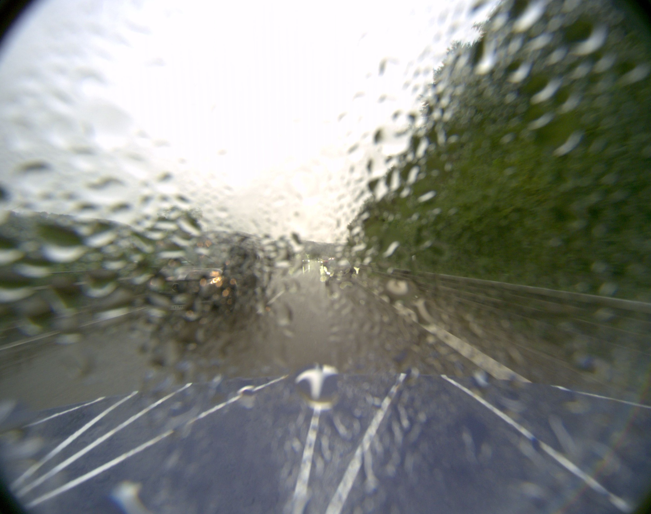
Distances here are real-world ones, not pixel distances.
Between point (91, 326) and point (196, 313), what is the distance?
306cm

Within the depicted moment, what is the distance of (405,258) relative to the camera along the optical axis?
48.1 feet

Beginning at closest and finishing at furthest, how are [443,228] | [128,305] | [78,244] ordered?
[128,305], [443,228], [78,244]

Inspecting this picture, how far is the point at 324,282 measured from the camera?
14361mm

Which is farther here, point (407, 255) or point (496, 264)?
point (407, 255)

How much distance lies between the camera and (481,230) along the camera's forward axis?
28.8ft

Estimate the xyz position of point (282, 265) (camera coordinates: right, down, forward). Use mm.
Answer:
(-7495, 1021, 38414)

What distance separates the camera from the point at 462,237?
9.97 m

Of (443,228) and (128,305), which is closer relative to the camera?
(128,305)

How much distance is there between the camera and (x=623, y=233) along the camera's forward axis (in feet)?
16.1

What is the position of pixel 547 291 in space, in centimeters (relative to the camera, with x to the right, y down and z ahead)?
(568, 81, 589)

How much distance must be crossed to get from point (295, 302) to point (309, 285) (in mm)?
4507

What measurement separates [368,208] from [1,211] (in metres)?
60.7

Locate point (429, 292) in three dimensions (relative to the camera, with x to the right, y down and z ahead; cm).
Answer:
(341, 107, 760)

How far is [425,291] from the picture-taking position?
792 centimetres

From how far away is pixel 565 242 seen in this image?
560cm

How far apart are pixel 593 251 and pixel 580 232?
53 cm

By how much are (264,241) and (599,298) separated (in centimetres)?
4991

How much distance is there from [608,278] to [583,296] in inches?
22.3

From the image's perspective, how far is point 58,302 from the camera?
6.40m

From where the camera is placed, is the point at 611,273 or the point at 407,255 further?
the point at 407,255

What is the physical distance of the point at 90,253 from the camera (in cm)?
1220

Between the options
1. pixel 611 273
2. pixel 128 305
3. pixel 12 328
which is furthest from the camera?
pixel 128 305
